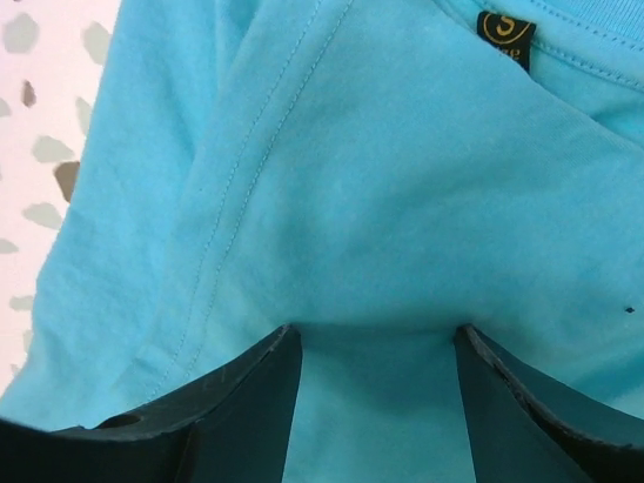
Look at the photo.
### How far is the turquoise t-shirt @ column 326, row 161 laterally from where the fingertips are?
0.5 inches left

### How far does the hand have to reach forward to get level with the turquoise t-shirt?
Approx. 1.0 inches

